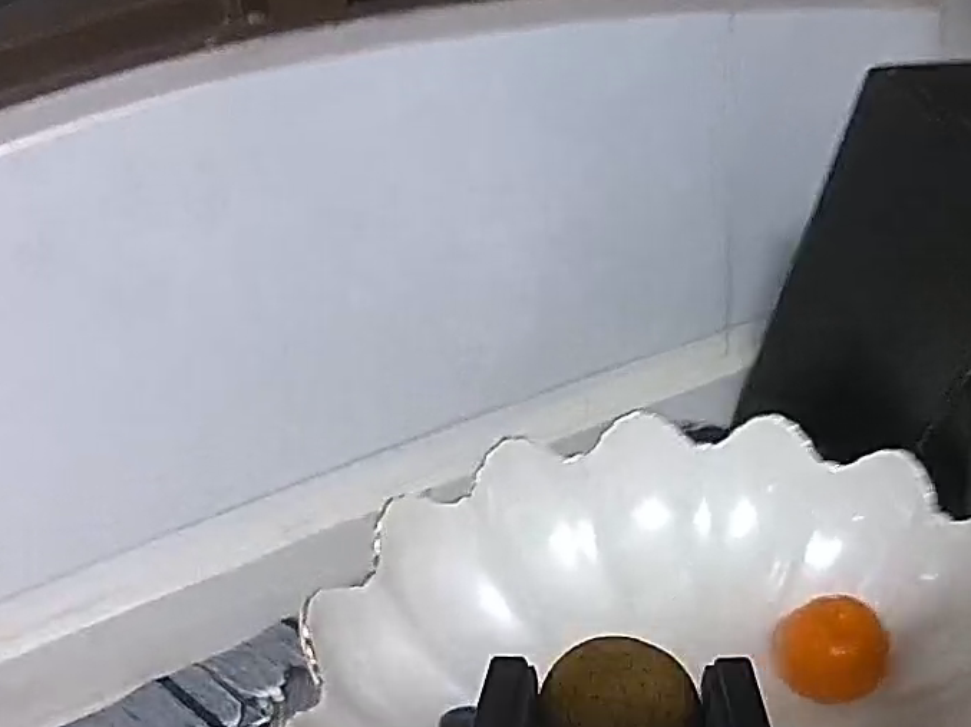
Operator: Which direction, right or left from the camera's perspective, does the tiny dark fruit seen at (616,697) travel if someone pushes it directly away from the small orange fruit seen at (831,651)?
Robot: left
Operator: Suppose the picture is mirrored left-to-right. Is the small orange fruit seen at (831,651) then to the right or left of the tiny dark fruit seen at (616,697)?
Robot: left
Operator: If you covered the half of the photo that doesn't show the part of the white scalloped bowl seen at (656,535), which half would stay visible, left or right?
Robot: right
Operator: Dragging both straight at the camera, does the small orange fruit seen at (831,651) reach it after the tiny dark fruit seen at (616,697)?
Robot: yes
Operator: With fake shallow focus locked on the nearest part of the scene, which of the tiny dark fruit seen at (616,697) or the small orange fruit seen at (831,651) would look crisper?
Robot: the tiny dark fruit
